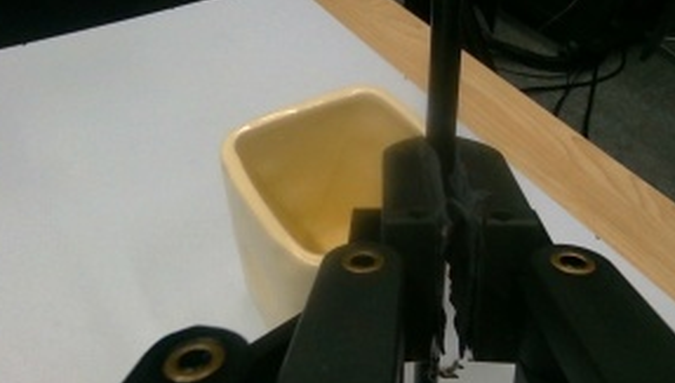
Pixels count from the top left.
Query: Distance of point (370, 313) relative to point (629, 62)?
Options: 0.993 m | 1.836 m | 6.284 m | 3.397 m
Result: 1.836 m
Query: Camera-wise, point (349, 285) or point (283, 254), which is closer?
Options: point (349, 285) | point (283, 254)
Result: point (349, 285)
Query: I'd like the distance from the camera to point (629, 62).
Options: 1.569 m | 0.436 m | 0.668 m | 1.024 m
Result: 1.569 m
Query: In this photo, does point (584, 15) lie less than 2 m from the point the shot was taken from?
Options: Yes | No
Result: Yes
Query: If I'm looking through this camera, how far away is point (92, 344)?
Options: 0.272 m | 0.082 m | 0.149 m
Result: 0.272 m
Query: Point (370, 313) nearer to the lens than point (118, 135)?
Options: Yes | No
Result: Yes
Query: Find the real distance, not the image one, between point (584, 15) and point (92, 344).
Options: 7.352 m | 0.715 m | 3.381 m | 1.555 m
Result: 1.555 m
